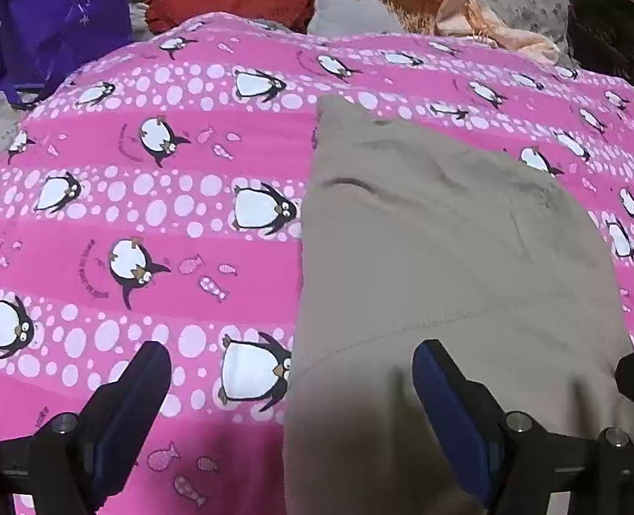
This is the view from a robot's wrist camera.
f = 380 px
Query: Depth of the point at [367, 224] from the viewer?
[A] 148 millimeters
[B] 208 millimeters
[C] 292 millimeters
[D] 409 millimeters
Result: [B]
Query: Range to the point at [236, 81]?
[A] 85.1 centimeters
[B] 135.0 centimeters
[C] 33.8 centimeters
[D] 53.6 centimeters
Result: [C]
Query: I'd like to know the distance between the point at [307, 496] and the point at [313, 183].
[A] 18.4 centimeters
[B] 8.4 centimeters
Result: [A]
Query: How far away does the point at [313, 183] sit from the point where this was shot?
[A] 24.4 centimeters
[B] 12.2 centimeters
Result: [A]
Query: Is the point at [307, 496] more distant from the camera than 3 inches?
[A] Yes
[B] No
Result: [A]
